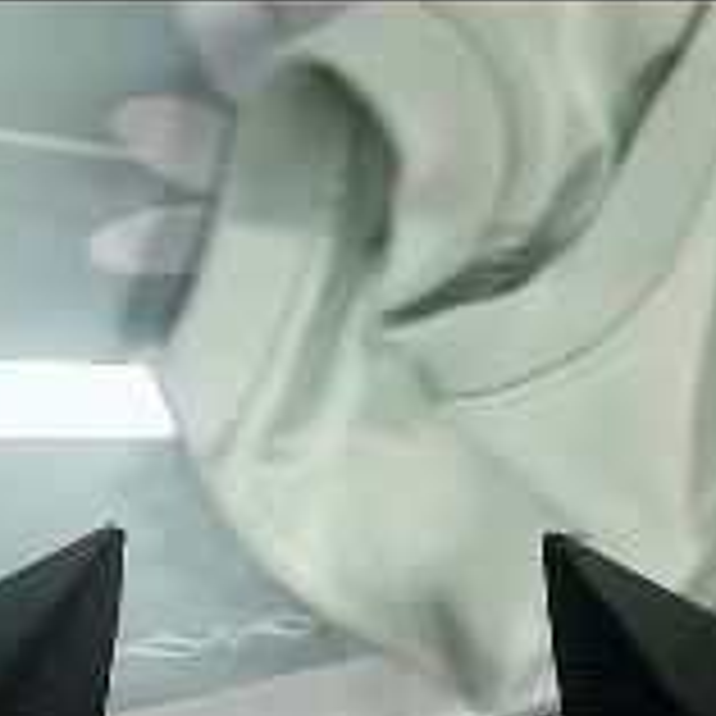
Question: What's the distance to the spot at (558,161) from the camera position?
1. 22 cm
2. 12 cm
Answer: 1

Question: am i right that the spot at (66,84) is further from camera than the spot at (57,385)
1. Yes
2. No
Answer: 2

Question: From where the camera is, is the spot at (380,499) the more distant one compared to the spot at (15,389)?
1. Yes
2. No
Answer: 1

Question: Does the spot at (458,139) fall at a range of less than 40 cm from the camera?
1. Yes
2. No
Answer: 1

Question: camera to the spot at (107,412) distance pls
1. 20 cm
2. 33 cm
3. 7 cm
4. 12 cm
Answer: 1

